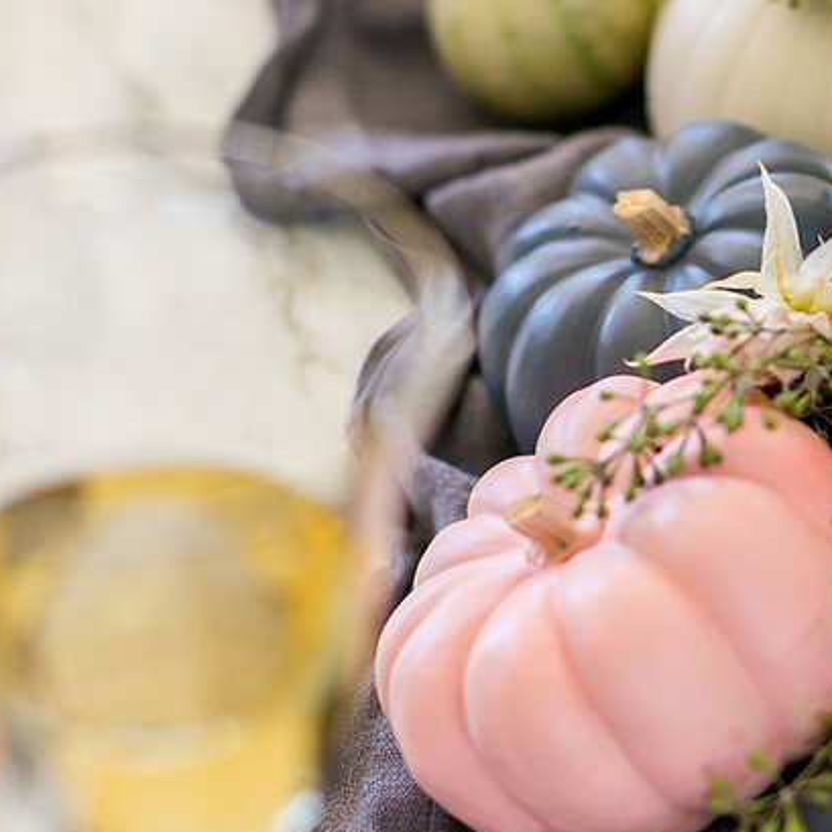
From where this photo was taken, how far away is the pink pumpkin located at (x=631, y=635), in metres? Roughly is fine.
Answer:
The depth is 0.59 m.
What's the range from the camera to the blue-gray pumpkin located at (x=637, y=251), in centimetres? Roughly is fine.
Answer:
70 cm or so.
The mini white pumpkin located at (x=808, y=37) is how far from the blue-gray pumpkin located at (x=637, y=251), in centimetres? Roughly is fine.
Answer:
~9 cm
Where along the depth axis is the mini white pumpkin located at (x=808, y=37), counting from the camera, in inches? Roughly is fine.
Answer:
About 30 in.
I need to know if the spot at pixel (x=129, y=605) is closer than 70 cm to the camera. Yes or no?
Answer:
Yes.
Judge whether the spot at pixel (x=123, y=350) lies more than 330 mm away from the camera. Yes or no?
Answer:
Yes.
